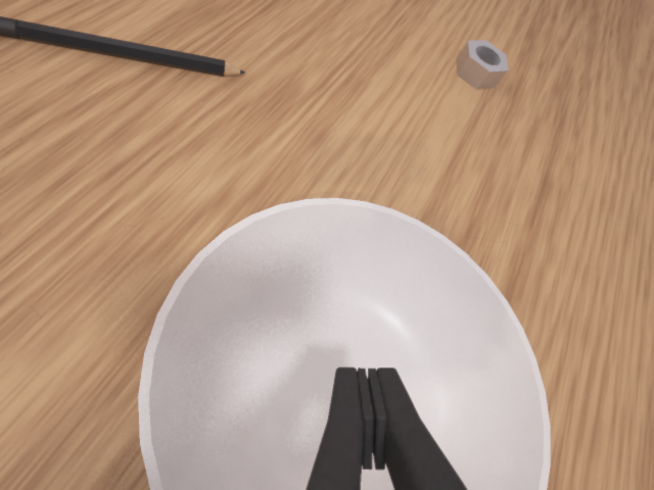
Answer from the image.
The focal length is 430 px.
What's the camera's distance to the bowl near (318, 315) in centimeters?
Roughly 19.6 cm.
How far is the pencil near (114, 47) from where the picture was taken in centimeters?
Somewhere near 23.1 cm.
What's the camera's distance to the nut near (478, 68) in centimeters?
Estimated at 31.1 cm.
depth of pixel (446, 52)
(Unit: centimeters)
It's 33.4 cm away.
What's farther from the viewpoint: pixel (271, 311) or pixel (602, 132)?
Pixel (602, 132), I'd say.
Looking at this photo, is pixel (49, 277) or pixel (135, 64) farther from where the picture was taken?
Pixel (135, 64) sits farther back.
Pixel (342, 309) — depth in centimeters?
Approximately 20.1 cm.
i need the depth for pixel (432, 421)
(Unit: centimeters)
The camera is 18.6 cm from pixel (432, 421).
